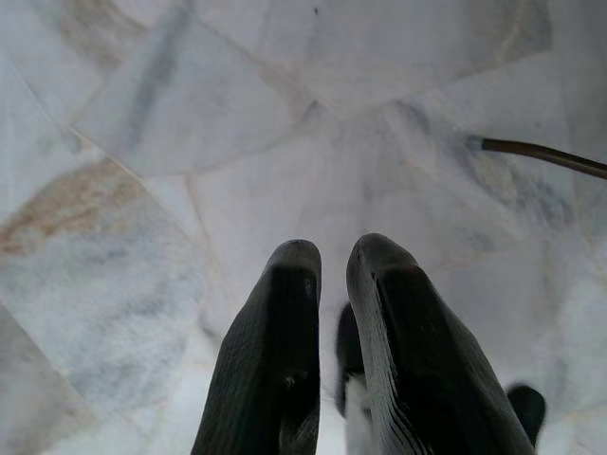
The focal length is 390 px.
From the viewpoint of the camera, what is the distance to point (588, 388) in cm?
67.2

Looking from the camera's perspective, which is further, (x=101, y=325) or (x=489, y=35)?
(x=489, y=35)

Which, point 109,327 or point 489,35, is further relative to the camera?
point 489,35

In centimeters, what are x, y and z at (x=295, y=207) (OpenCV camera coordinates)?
(-2.2, -3.5, 69.9)

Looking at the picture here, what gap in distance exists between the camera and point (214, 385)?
63 millimetres

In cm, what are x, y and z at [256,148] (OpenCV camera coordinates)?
(-9.5, -14.4, 71.1)

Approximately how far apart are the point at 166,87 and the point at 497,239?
67.7 centimetres

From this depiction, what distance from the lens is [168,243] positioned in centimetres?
69.2

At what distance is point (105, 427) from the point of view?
65.8 cm

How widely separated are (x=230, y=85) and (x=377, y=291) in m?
0.729

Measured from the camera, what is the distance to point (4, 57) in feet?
2.514

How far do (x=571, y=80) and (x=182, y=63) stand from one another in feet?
2.614

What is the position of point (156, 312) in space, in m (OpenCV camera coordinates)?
(-0.267, 0.152, 0.678)

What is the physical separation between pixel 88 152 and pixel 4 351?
381 mm

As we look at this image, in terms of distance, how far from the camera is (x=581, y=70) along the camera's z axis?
816mm

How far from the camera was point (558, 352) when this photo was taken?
677 mm

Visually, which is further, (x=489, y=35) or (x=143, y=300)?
(x=489, y=35)

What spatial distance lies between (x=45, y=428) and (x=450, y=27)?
1.089 metres

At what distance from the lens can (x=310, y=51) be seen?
2.436 ft

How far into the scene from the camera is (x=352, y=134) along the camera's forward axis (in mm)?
717

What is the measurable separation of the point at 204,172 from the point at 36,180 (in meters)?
0.313
